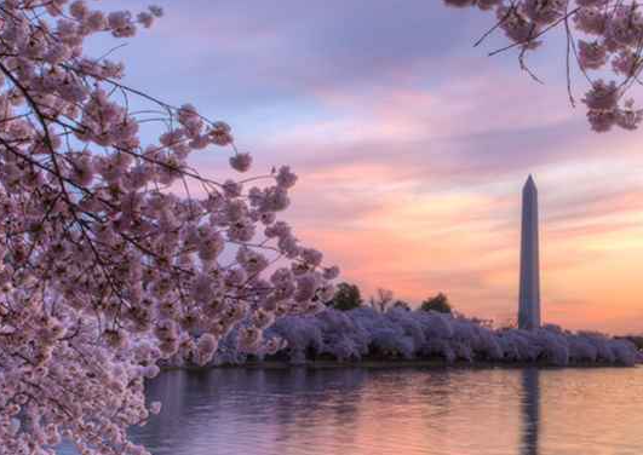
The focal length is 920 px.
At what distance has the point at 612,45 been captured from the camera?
14.8 ft

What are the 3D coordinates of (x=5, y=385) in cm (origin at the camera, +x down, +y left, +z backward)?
(112, 224, -662)

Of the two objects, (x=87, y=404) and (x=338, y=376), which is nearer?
(x=87, y=404)

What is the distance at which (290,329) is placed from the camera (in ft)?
186

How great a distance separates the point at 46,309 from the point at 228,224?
1493mm

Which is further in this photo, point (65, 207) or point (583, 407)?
point (583, 407)

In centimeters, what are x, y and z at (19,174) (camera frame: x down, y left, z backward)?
(-25, 141, -439)

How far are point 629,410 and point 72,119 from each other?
28.0 m

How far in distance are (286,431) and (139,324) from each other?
55.3ft

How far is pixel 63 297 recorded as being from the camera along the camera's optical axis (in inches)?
200

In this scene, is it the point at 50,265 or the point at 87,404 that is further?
the point at 87,404

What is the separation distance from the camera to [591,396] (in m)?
36.5

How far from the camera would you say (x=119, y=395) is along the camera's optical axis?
761cm

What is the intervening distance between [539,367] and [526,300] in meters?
13.7

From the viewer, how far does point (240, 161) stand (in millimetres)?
5494

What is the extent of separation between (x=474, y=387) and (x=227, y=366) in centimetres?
1912

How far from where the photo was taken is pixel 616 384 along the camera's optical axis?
48830 mm

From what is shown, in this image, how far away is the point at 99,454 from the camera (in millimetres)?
8006

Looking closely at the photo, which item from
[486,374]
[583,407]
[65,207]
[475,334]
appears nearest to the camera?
[65,207]

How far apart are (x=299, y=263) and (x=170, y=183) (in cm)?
99

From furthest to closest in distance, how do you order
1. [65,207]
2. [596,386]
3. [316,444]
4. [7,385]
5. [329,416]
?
[596,386] → [329,416] → [316,444] → [7,385] → [65,207]

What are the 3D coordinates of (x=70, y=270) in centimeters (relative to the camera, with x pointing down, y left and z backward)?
(22, 128, -474)

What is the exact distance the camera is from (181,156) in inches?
204
